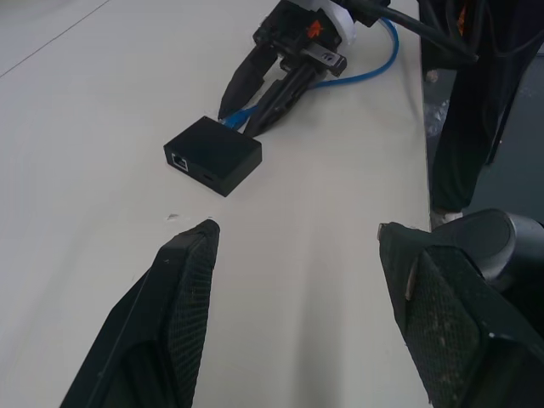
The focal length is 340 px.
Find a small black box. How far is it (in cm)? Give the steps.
Position in the image: (210, 152)
Edges: (180, 133), (249, 174)
Span in the image = √((249 − 180)² + (174 − 133)²) = 80 px
Physical span ≈ 5.7 cm
Depth = focal length × physical span / span in the image = 340 × 5.7 / 80 = 24.2 cm
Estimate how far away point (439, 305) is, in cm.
6.6
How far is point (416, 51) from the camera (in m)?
0.357
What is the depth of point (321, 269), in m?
0.194
